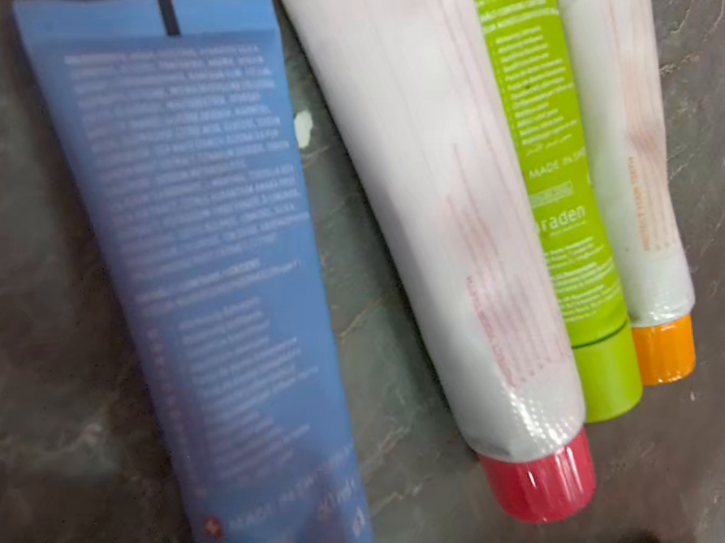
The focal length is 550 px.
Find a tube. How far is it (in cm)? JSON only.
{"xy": [159, 75], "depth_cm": 8.7}
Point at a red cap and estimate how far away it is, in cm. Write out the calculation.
Position in the image: (543, 490)
Opposite edges: (495, 495), (593, 468)
Size in pixels = √((593 − 495)² + (495 − 468)²) = 102 px
Actual size ≈ 2.5 cm
Distance = focal length × actual size / size in pixels = 550 × 2.5 / 102 = 13.5 cm
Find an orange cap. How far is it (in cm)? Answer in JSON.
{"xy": [668, 355], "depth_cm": 16.9}
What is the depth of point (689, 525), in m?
0.26
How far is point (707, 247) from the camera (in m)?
0.25
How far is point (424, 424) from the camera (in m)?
0.14
